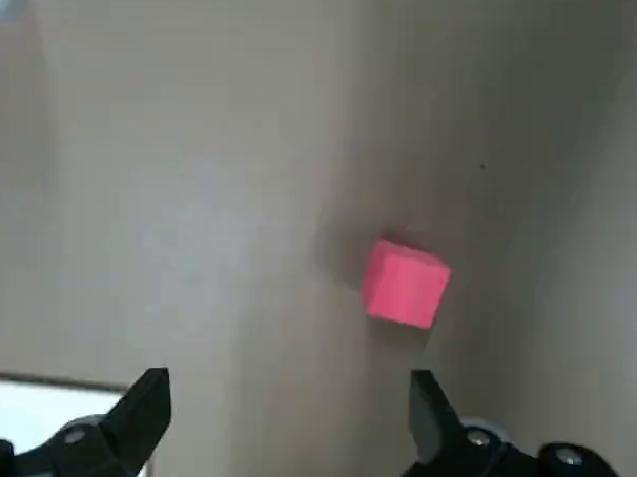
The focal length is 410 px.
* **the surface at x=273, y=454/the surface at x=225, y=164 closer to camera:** The surface at x=225, y=164
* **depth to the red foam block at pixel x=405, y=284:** 358 millimeters
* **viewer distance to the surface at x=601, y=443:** 473 millimeters
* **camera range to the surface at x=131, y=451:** 111 millimeters
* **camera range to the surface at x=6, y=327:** 429 millimeters
